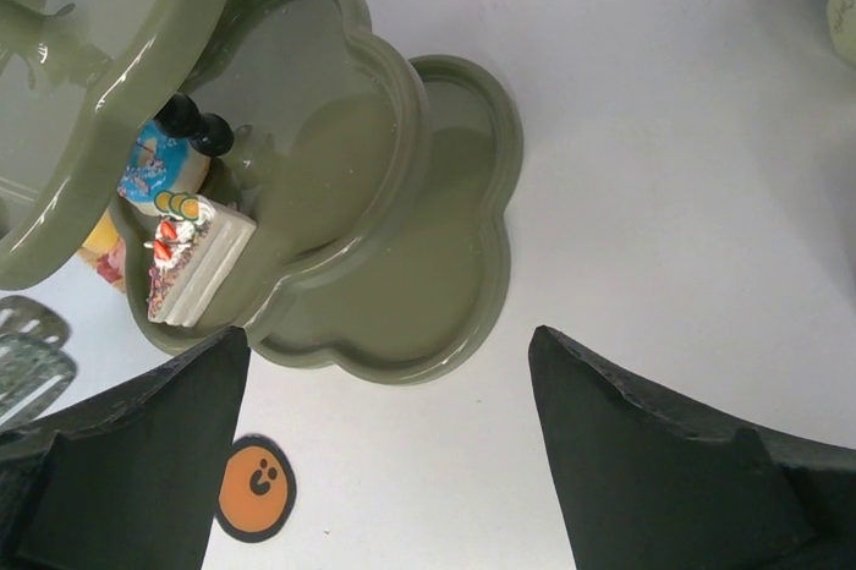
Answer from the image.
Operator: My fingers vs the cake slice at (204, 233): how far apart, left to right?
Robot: 9.7 centimeters left
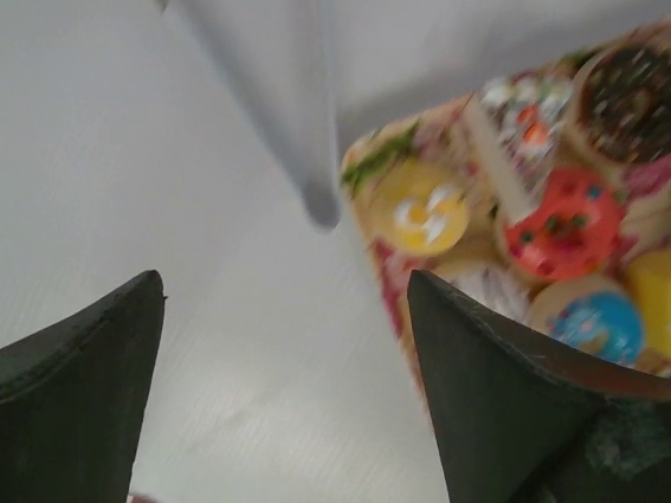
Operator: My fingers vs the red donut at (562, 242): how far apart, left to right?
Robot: 15.4 centimeters right
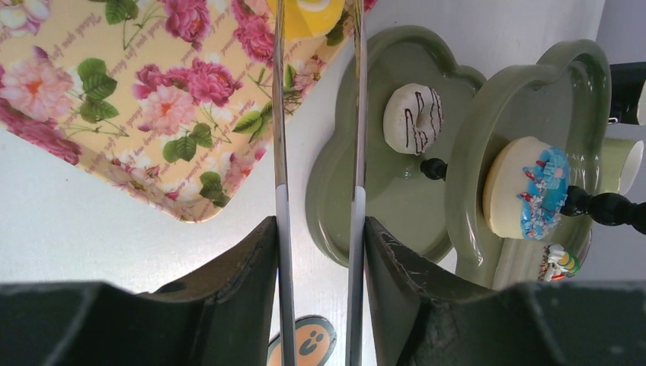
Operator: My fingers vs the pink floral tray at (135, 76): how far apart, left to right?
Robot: 11.6 centimeters left
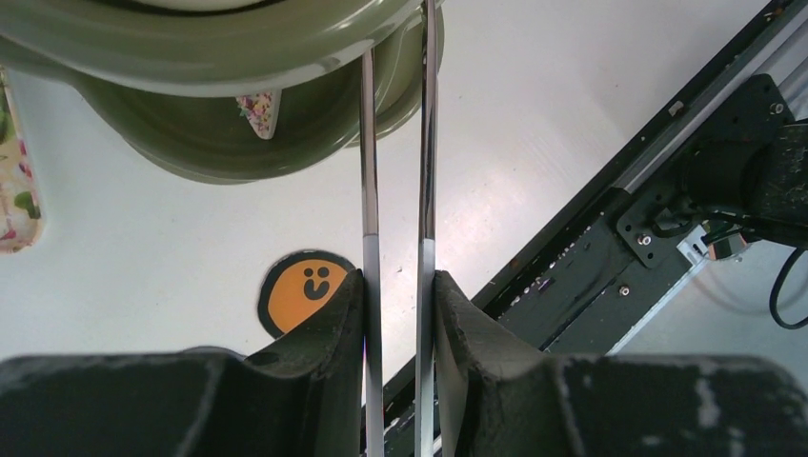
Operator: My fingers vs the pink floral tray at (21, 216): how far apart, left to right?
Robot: 27.8 centimeters left
